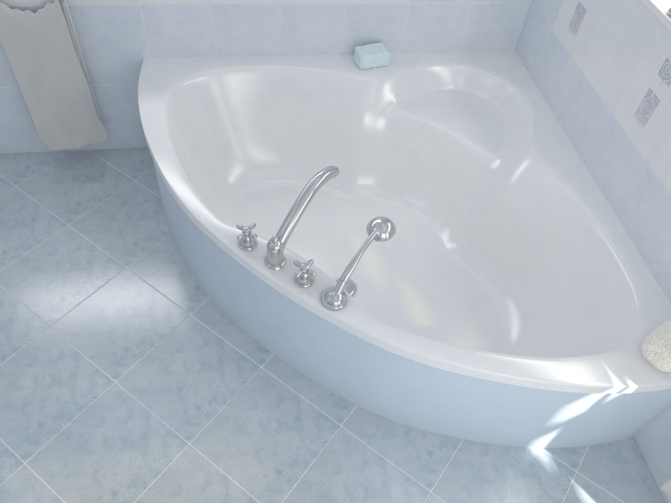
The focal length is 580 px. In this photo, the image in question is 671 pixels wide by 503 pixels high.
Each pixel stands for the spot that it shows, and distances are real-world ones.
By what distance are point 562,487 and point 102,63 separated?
221 cm

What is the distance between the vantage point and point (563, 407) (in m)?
1.62

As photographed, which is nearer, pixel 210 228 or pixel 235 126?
pixel 210 228

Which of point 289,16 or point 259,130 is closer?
point 289,16

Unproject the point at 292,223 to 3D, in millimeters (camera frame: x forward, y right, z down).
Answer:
(1614, -119, -79)

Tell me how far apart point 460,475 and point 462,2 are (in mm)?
1752

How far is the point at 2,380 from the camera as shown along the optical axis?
1.86 m

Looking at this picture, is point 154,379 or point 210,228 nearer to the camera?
point 210,228

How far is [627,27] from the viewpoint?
1.79 meters

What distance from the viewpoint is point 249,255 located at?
5.53 feet

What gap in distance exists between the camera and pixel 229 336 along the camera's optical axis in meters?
2.02

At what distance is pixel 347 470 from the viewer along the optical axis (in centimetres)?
176

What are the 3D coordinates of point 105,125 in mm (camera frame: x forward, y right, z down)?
(2481, -984, -539)

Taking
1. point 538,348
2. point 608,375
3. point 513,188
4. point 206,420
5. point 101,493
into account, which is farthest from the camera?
point 513,188

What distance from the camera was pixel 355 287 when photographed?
2164mm

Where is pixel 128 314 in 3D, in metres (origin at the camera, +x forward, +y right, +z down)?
(2.05, -0.73, 0.22)

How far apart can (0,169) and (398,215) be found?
5.53ft

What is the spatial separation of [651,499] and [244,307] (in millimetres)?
1390

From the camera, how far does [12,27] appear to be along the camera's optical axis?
203cm

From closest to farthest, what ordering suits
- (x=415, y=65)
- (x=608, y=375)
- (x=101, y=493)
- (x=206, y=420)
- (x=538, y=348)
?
(x=608, y=375), (x=101, y=493), (x=206, y=420), (x=538, y=348), (x=415, y=65)

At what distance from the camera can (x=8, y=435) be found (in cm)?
175

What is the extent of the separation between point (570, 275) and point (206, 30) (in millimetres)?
1602

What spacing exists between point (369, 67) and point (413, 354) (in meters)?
1.30
